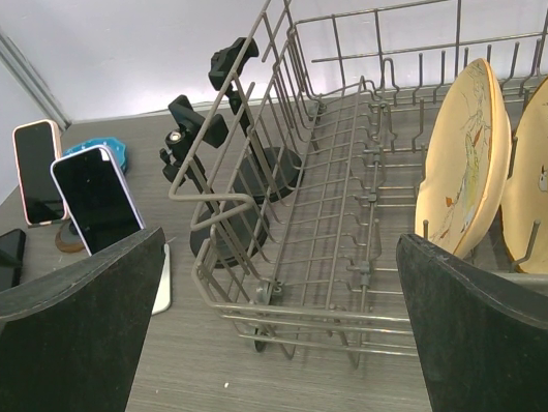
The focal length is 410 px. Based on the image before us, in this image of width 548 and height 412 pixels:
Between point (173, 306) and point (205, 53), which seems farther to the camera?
point (205, 53)

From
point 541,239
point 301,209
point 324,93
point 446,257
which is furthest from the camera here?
point 324,93

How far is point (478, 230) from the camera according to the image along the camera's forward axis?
0.295m

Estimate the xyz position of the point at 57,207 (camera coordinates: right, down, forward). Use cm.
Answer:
(-31.1, 0.2, 58.7)

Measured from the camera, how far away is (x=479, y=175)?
325 millimetres

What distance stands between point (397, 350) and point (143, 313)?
33.1 centimetres

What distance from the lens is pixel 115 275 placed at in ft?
0.366

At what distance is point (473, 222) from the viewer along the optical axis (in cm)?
27.9

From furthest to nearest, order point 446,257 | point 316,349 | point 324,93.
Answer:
point 324,93 → point 316,349 → point 446,257

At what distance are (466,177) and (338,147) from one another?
10.98 inches

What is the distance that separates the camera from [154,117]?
0.849 meters

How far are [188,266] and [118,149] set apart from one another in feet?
1.111

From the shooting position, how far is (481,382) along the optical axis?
8.5cm

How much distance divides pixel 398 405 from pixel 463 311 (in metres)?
0.322

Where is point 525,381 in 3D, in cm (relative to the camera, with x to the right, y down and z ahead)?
(4.4, 3.0, 6.9)

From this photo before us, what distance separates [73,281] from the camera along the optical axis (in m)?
0.097

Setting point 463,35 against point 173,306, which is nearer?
point 173,306

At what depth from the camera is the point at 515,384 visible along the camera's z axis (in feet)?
0.237

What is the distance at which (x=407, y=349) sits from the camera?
1.296 feet

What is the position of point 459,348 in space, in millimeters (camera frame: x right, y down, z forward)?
(44, 34, 96)

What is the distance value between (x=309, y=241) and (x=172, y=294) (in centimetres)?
18.8

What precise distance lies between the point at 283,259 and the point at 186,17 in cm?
48.6

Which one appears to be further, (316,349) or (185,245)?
(185,245)
